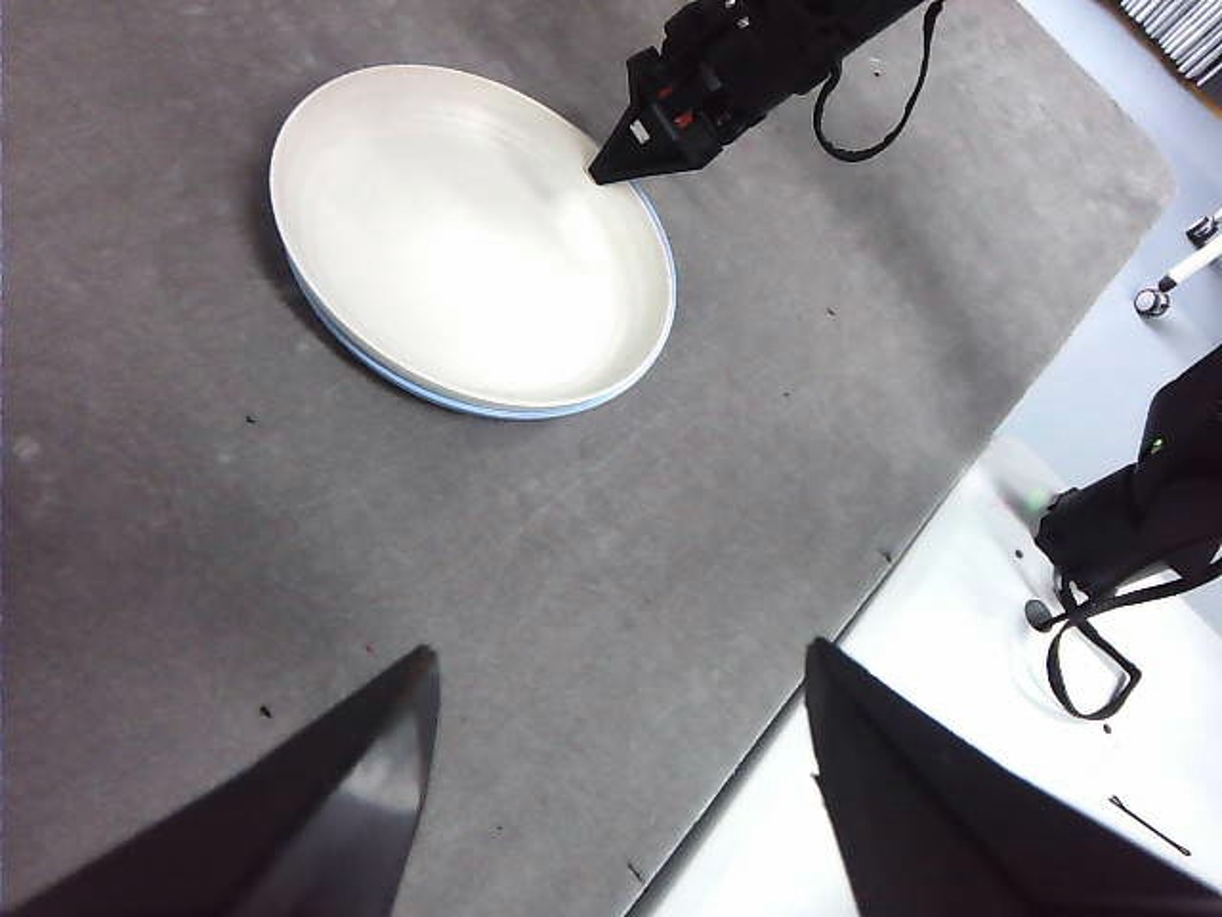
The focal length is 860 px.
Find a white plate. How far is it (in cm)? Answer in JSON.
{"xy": [503, 285], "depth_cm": 45.1}
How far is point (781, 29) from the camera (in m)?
0.417
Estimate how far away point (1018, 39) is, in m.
0.823
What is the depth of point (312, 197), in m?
0.415
